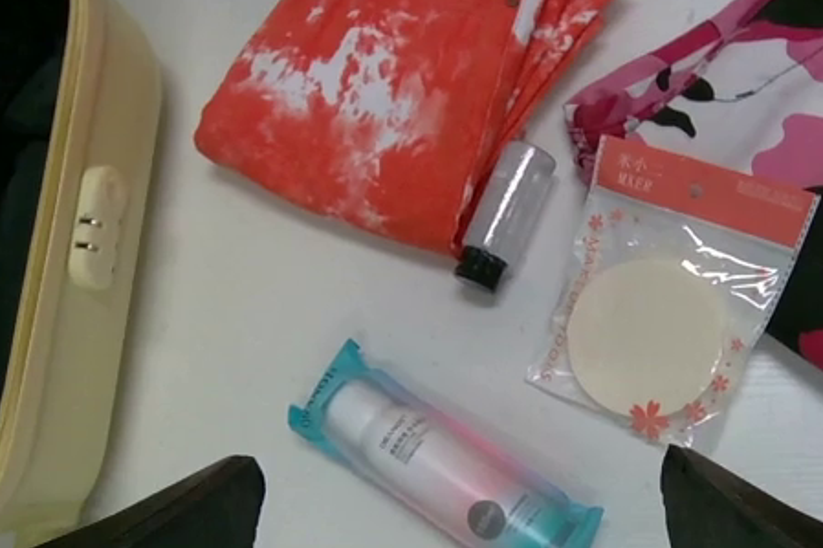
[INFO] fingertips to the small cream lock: 404 mm
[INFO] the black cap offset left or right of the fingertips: right: 4 mm
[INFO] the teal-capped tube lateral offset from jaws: left: 32 mm
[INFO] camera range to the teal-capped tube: 412 mm
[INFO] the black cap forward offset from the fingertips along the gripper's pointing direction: 245 mm
